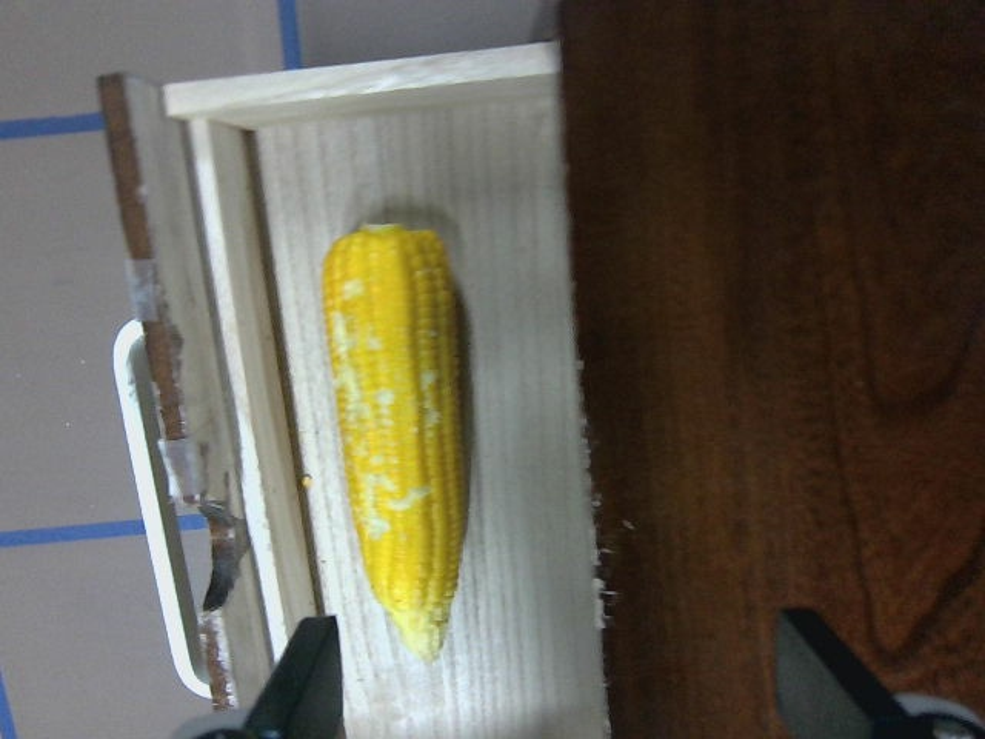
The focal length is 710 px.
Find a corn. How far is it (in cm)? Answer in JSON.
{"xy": [388, 296], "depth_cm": 26.1}
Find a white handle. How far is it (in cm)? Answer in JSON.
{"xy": [131, 368], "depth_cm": 27.9}
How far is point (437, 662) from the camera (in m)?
0.344
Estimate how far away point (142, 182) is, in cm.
22.6
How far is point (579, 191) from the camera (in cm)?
21.0
